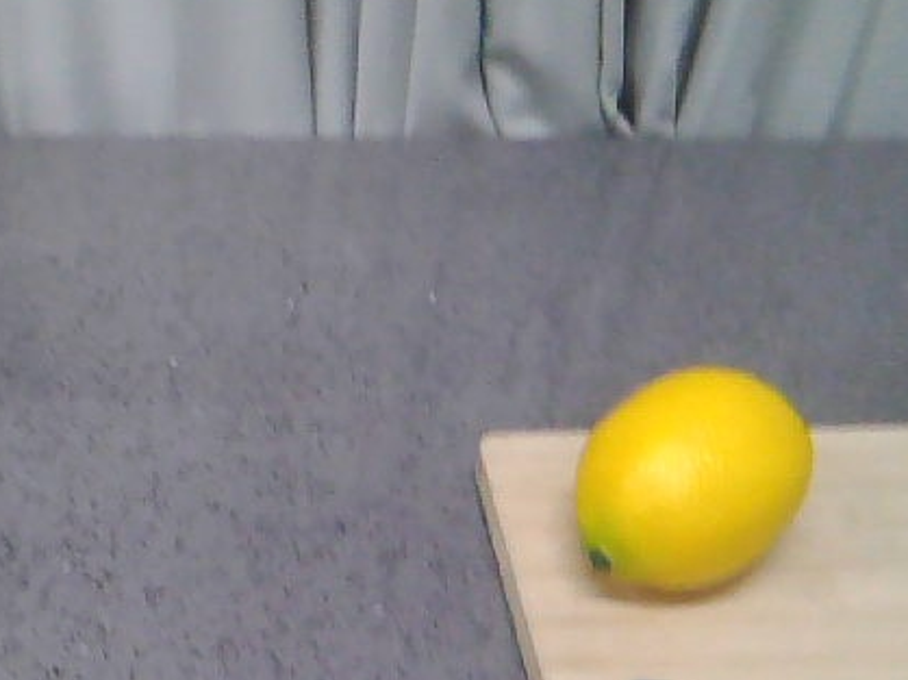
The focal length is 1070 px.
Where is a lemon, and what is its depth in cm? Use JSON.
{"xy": [694, 476], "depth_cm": 33.0}
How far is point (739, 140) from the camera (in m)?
0.692
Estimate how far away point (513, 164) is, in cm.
65.8
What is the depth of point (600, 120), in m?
0.685
